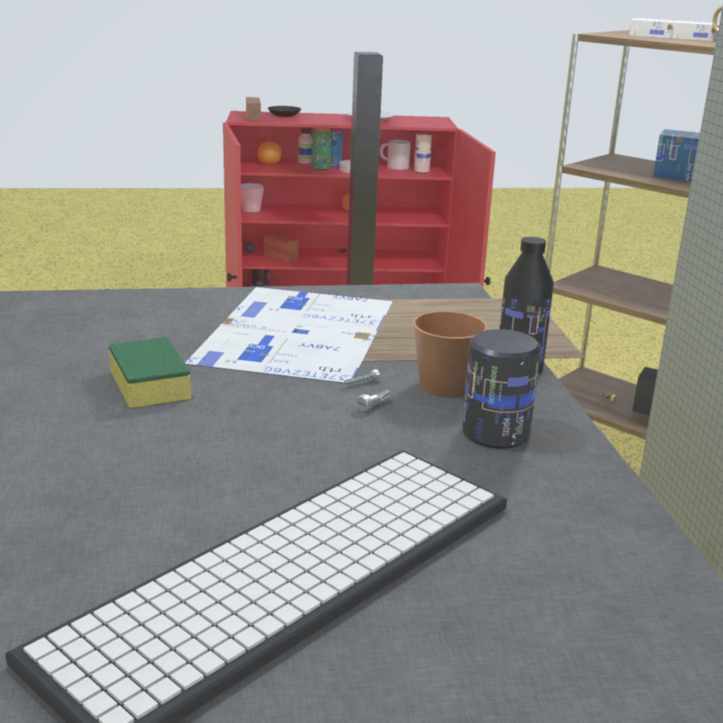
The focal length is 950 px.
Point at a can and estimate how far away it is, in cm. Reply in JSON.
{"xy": [500, 388], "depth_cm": 97.8}
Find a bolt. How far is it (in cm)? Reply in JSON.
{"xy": [369, 400], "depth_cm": 107.0}
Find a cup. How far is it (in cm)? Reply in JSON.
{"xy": [445, 352], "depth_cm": 108.7}
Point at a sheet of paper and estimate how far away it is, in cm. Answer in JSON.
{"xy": [295, 335], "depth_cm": 127.7}
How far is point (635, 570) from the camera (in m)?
0.820
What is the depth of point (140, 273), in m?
4.182
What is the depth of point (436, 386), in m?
1.115
